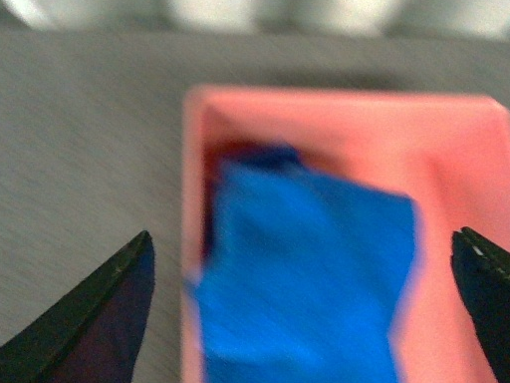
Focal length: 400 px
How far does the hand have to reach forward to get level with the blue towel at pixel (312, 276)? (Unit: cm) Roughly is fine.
Around 10 cm forward.
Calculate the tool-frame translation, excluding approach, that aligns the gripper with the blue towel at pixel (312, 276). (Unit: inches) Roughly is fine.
You'd move 1 in right and 5 in down.
